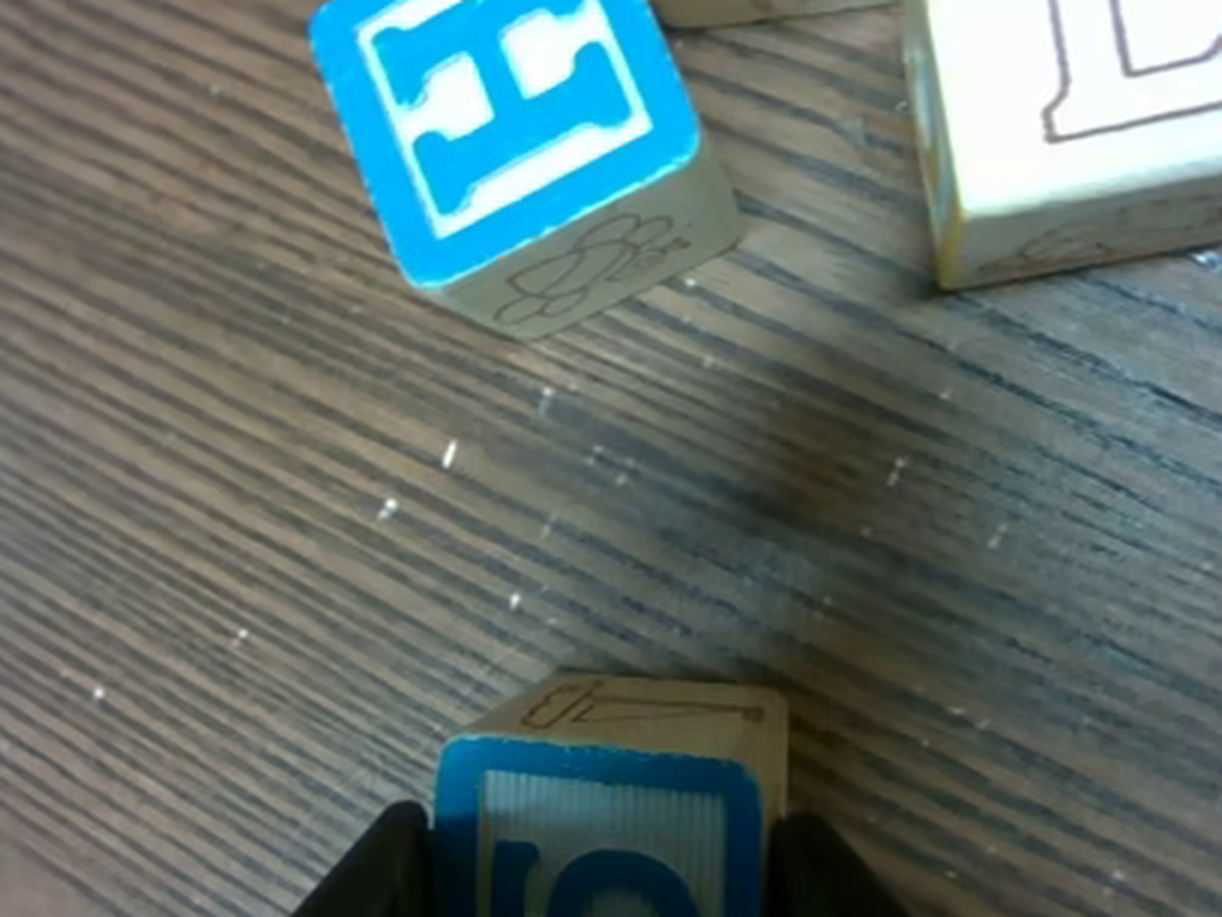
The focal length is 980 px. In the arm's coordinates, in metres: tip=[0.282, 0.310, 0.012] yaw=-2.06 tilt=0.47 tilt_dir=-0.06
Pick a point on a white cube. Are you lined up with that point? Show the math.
White cube: pixel (1142, 97)
Spot straight below the gripper: (630, 859)
Offset right in the image ≈ 0.043 m
Offset up in the image ≈ 0.067 m
Image right, in the arm's axes = (cos(yaw), sin(yaw)) = (cos(-2.06), sin(-2.06)) = (-0.470, -0.883)
Image up, in the arm's axes = (-sin(yaw), cos(yaw)) = (0.883, -0.470)
Move = offset right × image right + offset up × image up = 0.043 × (-0.470, -0.883) + 0.067 × (0.883, -0.470) = (0.039, -0.069) m
New position = tip + move = (0.282, 0.310) + (0.039, -0.069) = (0.321, 0.241) m
Length of the move = √(0.039² + (-0.069)²) = 0.079 m
Lined up (within 0.02 m)? 0.079 ≥ 0.02, so no
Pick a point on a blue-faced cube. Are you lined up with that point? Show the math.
Blue-faced cube: pixel (537, 160)
Spot straight below the gripper: (630, 859)
Offset right in the image ≈ -0.007 m
Offset up in the image ≈ 0.066 m
Image right, in the arm's axes = (cos(yaw), sin(yaw)) = (cos(-2.06), sin(-2.06)) = (-0.470, -0.883)
Image up, in the arm's axes = (-sin(yaw), cos(yaw)) = (0.883, -0.470)
Move = offset right × image right + offset up × image up = -0.007 × (-0.470, -0.883) + 0.066 × (0.883, -0.470) = (0.062, -0.025) m
New position = tip + move = (0.282, 0.310) + (0.062, -0.025) = (0.344, 0.285) m
Length of the move = √(0.062² + (-0.025)²) = 0.067 m
Lined up (within 0.02 m)? 0.067 ≥ 0.02, so no
